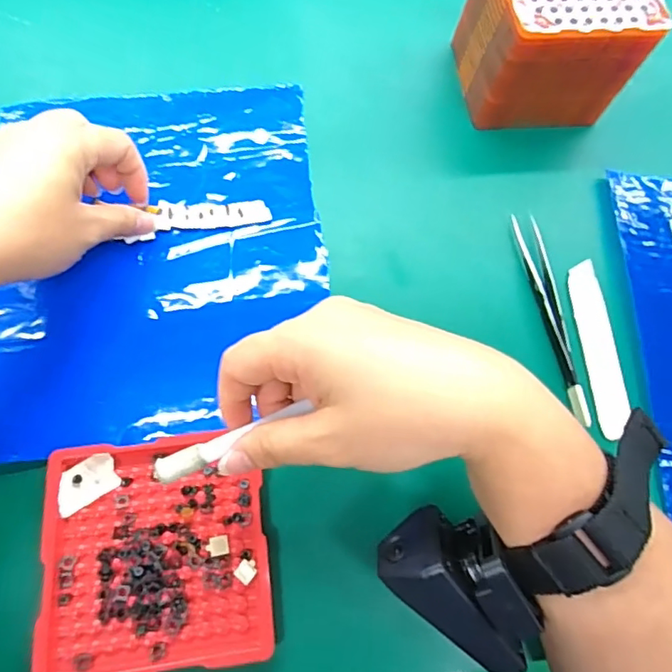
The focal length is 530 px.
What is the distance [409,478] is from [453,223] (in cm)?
15.3

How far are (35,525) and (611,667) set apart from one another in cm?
24.6

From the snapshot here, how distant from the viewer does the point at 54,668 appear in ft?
0.77

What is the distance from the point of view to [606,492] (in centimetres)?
19.8

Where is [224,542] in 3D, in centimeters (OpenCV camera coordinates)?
(-5.3, 9.7, 25.8)

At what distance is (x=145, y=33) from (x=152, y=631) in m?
0.50

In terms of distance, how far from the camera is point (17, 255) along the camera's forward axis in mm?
227

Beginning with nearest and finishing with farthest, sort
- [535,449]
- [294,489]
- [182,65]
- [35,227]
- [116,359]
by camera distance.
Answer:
[535,449], [35,227], [294,489], [116,359], [182,65]

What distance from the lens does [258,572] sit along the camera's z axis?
253mm

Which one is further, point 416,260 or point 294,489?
point 416,260

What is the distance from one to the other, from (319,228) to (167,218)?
91mm

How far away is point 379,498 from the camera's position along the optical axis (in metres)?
0.28

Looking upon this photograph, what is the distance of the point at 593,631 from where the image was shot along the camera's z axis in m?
0.20

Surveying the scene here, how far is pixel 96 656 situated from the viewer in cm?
23.9

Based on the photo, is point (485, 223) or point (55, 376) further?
point (485, 223)

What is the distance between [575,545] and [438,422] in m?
0.07

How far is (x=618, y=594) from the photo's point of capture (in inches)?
7.84

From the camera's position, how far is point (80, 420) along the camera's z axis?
0.970ft

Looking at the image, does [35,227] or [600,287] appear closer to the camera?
[35,227]

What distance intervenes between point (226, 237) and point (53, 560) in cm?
18.6

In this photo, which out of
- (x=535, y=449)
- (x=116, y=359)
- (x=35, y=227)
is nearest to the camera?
(x=535, y=449)

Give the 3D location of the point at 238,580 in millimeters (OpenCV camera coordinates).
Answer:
(-45, 113, 254)

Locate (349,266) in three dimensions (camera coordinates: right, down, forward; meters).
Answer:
(0.008, -0.041, 0.311)
